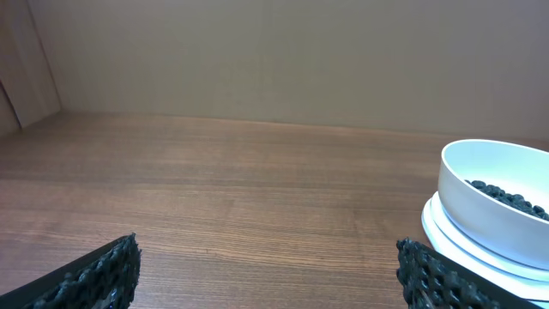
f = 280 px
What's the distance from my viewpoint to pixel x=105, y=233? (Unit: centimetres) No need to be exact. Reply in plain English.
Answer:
The camera is 32 cm from pixel x=105, y=233.
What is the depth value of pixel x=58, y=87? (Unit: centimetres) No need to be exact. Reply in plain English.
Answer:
Close to 62 cm.
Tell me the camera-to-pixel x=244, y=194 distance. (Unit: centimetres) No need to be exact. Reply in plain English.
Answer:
Close to 40 cm.
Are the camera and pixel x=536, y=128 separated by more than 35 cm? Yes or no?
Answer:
yes
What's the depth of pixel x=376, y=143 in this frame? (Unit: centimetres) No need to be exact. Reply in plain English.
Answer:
The depth is 55 cm.
